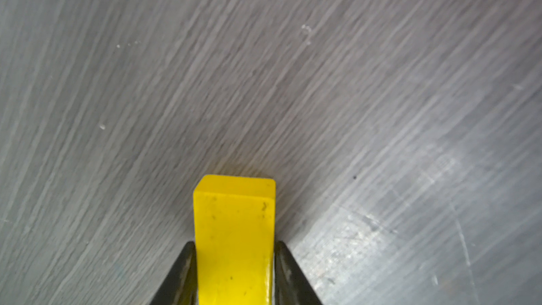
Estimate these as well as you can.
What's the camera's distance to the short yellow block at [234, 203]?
3 inches
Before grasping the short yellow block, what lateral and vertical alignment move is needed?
left: 0 inches and up: 1 inch
